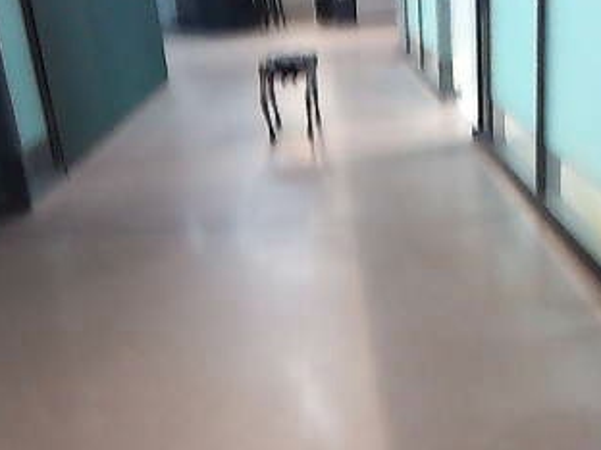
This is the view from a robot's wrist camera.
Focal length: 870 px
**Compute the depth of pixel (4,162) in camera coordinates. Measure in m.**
I'd say 4.038 meters.

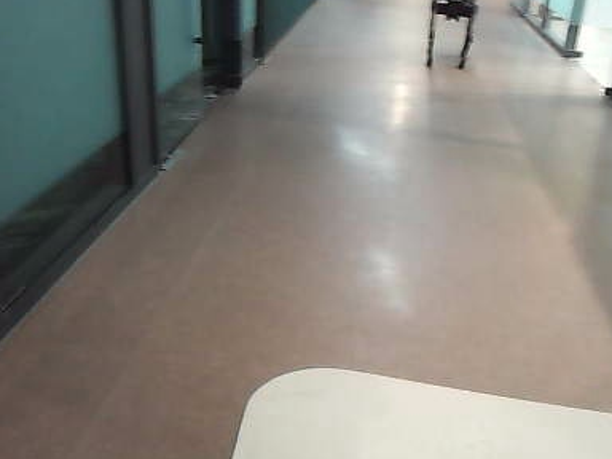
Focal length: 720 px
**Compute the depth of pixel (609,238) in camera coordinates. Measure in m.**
I'd say 2.515 meters.

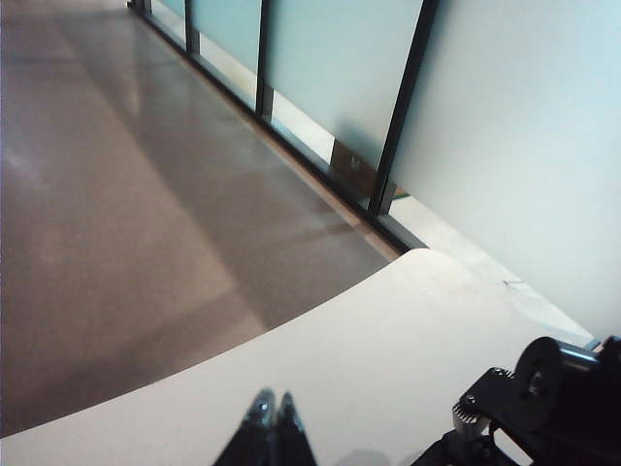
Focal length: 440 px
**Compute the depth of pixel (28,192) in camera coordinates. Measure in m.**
I'd say 1.852 meters.

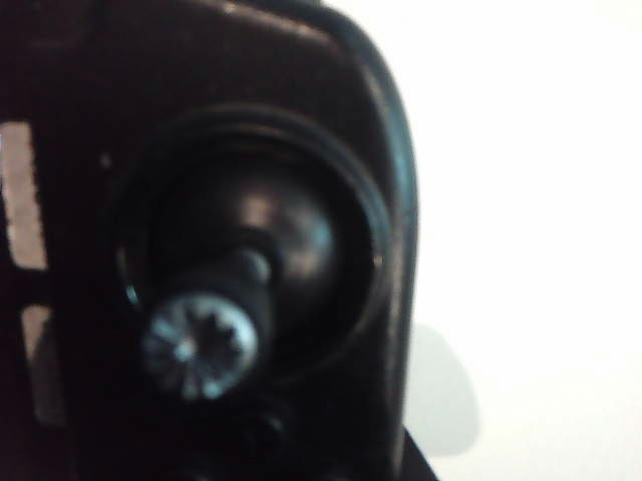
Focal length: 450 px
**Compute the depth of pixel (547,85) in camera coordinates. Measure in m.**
I'd say 0.083 meters.

